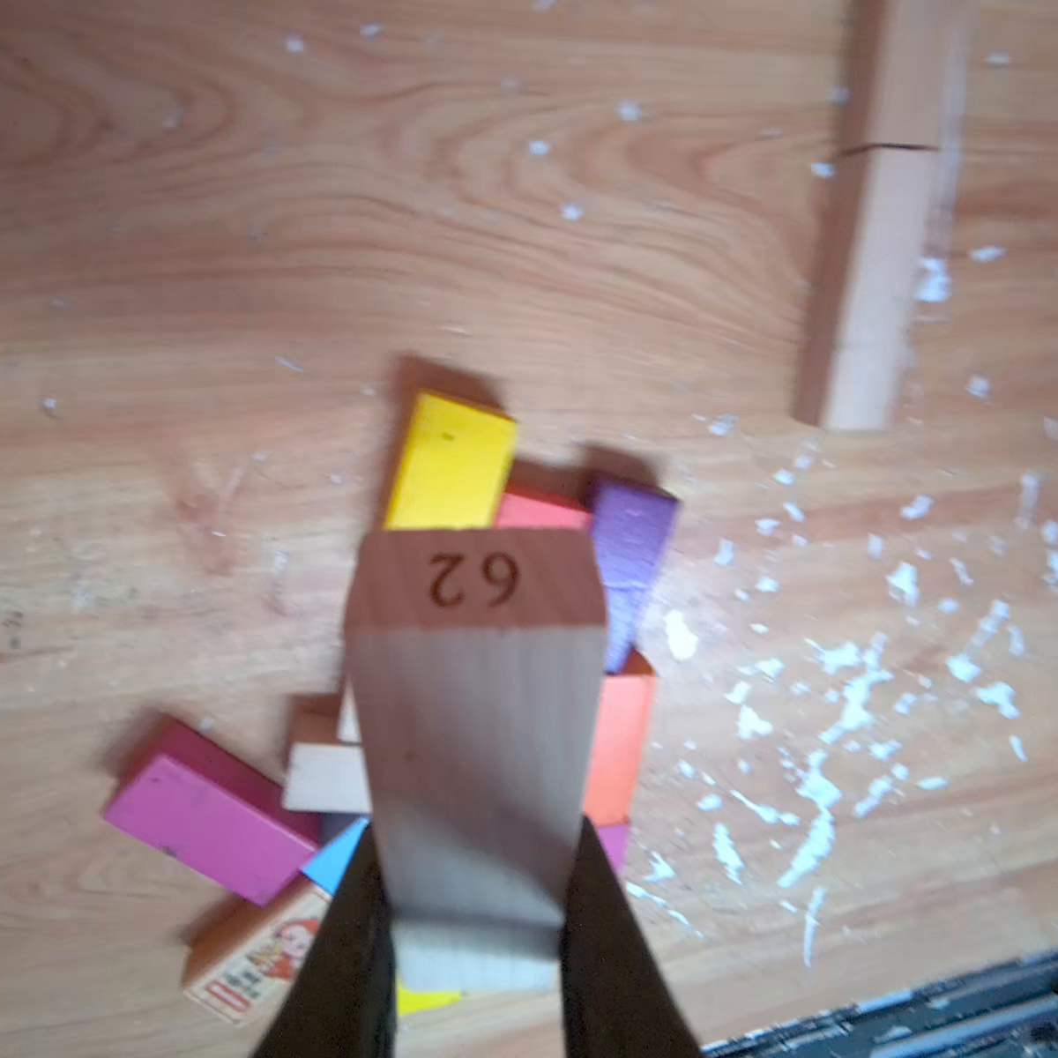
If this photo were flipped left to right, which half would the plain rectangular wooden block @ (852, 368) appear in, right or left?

Left

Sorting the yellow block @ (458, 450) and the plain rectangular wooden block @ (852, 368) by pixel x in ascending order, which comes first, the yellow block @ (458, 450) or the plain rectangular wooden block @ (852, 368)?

The yellow block

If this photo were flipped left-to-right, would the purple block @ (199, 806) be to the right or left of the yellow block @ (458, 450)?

Right

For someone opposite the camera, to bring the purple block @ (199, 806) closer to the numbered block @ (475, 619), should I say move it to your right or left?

Left

